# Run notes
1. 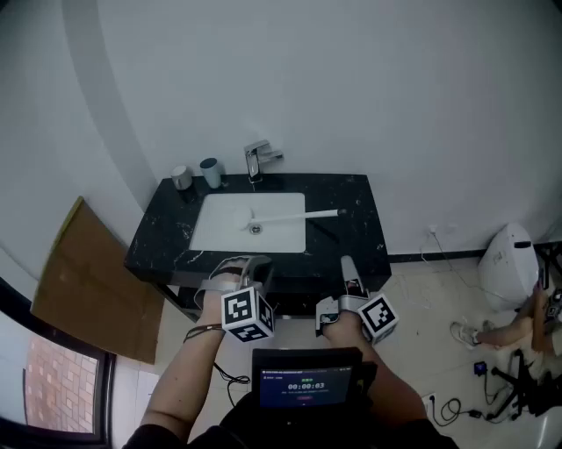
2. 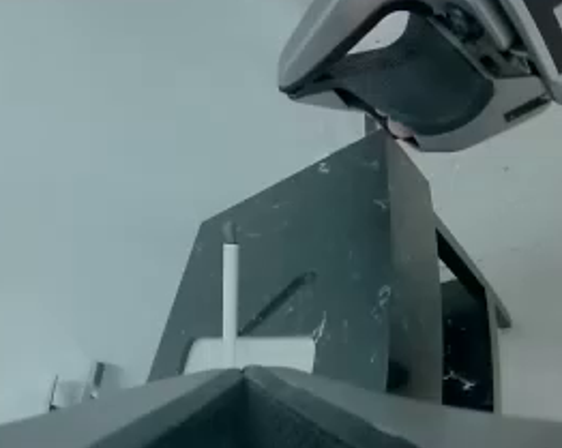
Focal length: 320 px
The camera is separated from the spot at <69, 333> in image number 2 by twenty-two inches.
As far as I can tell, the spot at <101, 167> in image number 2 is twenty-seven inches from the camera.
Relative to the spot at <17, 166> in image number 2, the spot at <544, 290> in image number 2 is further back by fourteen inches.
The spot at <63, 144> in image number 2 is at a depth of twenty-five inches.
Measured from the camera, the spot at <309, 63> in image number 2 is six inches away.
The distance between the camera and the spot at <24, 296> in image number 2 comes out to twenty-one inches.
